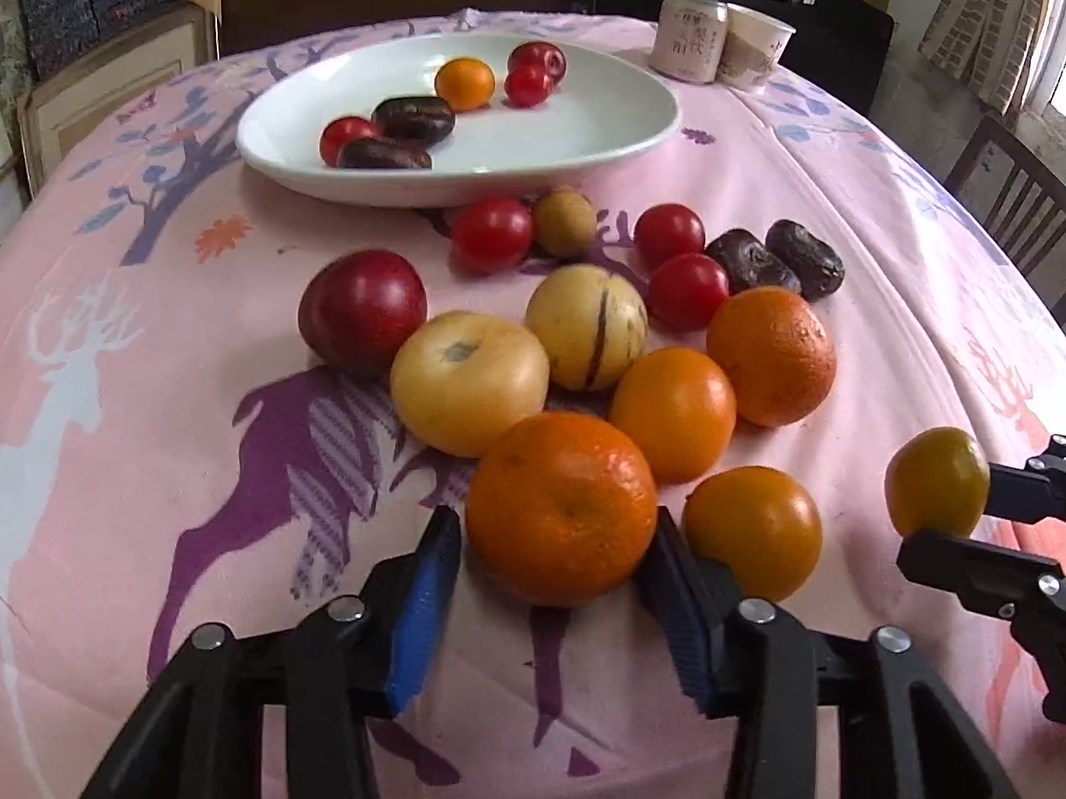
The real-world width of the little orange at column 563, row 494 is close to 1.7 inches.
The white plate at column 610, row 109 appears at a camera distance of 10.5 inches.
